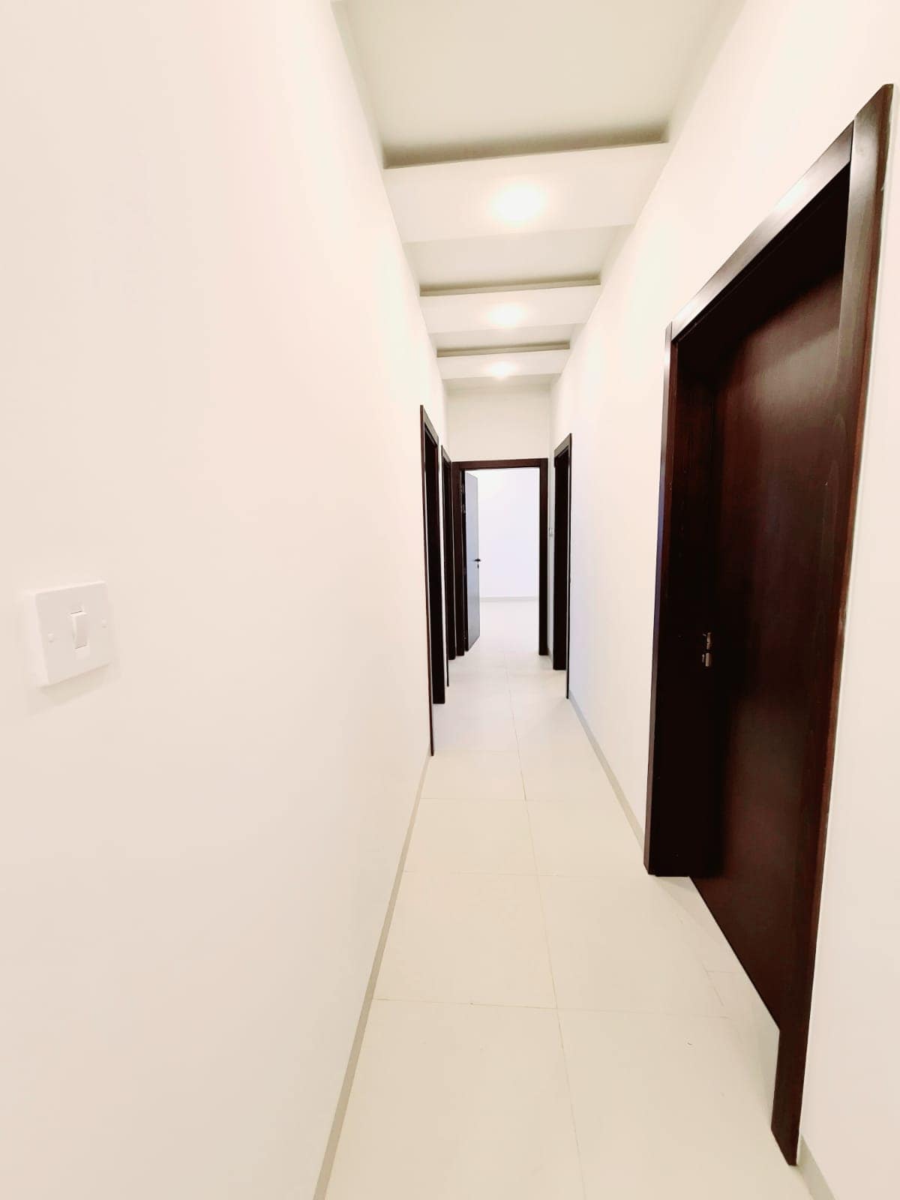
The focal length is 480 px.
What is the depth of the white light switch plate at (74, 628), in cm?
44.8
